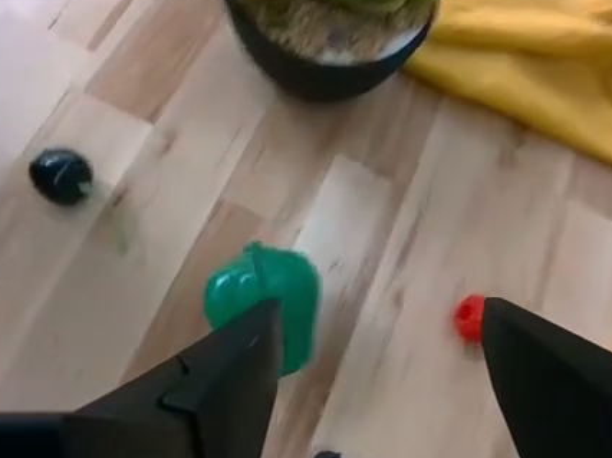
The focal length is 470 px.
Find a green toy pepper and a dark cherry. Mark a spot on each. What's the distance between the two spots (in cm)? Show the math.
Green toy pepper: at (270, 273), depth ≈ 18.4 cm
Dark cherry: at (61, 167), depth ≈ 19.7 cm
Gap in the image plane ≈ 10.2 cm
Depth gap = 19.7 − 18.4 = 1.3 cm
Distance = √(gap in the image plane² + depth gap²) = √(10.2² + 1.3²) = 10.3 cm
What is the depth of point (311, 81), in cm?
22.2
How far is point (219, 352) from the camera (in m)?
0.076
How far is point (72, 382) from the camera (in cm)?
19.6
